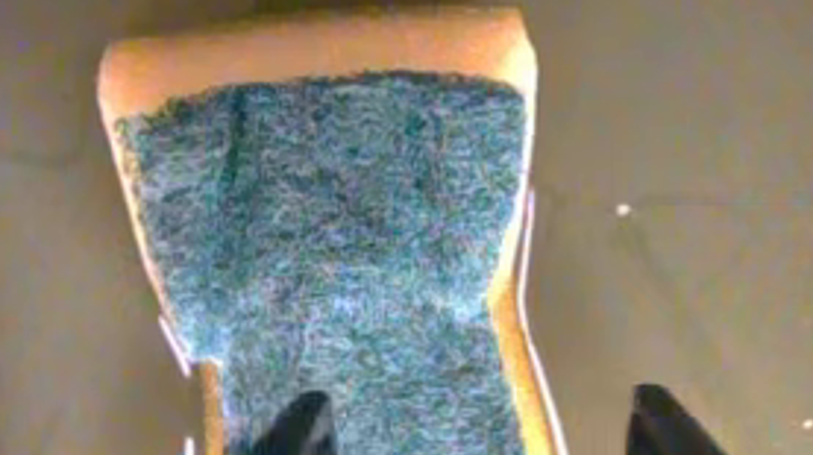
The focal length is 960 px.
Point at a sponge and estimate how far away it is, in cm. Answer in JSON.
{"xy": [344, 218], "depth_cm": 11.4}
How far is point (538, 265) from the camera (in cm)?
14.7
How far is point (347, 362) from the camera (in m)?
0.119
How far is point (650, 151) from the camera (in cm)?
14.3
